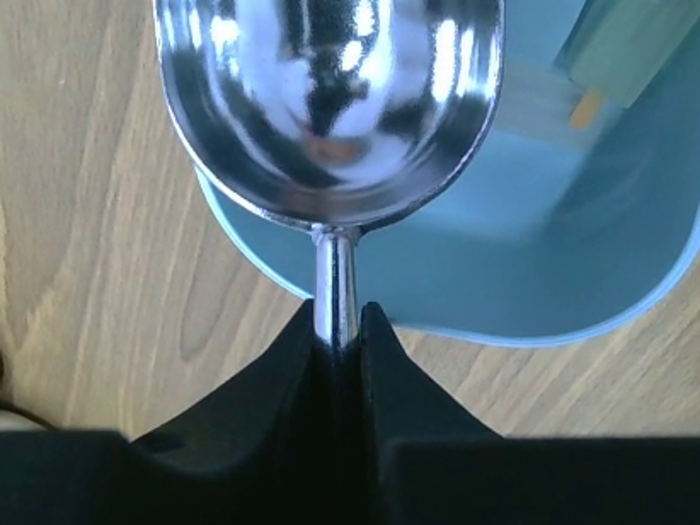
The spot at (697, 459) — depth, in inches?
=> About 1.3 inches.
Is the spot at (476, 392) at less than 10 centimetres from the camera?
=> no
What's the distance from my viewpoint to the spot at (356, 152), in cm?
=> Roughly 11.9 centimetres.
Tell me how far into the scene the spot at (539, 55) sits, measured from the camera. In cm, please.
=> Estimated at 14.7 centimetres.
